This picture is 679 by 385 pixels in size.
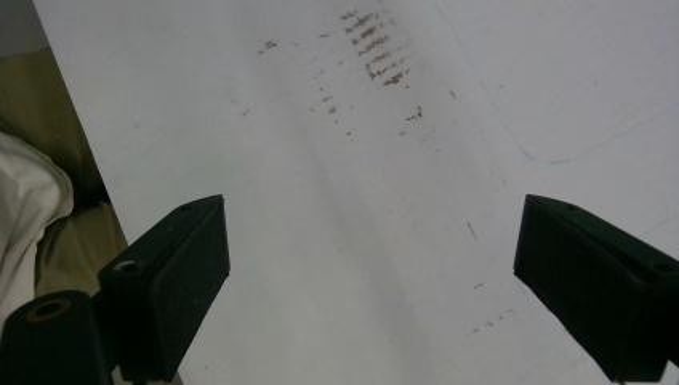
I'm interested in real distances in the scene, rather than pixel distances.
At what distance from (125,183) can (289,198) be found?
0.128 meters

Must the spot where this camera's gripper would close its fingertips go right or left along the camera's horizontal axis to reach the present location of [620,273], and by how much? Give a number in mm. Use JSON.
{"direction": "right", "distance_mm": 44}

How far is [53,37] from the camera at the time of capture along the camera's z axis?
284mm

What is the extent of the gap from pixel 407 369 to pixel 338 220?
0.118 metres

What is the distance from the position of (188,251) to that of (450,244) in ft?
0.728

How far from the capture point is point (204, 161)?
10.63 inches

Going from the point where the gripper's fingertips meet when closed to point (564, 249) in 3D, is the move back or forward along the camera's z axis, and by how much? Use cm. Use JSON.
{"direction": "back", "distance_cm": 3.4}

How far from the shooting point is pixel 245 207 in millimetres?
265

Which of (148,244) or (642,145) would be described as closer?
(148,244)

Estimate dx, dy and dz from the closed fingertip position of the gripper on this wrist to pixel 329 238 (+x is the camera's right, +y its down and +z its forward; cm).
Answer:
(-1.6, 2.8, 15.0)

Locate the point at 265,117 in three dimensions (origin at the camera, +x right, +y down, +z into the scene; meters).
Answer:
(-0.058, -0.058, 0.274)

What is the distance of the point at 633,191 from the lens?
0.265 meters

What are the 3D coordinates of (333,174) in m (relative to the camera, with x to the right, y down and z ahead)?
(-0.004, -0.014, 0.268)

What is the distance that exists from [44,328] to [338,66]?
25.9 centimetres

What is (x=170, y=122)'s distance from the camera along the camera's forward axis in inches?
10.80

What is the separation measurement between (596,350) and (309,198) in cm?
21.0

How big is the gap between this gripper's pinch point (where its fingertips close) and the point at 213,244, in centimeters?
4.8

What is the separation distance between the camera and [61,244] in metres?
0.370

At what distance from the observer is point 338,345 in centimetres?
25.3

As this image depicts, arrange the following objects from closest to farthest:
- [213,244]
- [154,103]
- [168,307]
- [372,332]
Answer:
[168,307] → [213,244] → [372,332] → [154,103]

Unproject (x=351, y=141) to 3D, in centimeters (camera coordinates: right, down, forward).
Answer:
(1.0, -3.9, 27.1)

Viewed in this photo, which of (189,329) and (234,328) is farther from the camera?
(234,328)

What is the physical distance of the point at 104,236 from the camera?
383 millimetres

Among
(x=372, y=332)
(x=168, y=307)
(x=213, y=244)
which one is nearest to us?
(x=168, y=307)

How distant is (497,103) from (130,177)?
0.293m

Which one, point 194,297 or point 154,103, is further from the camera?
point 154,103

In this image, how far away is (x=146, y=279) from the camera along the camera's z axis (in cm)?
6.1
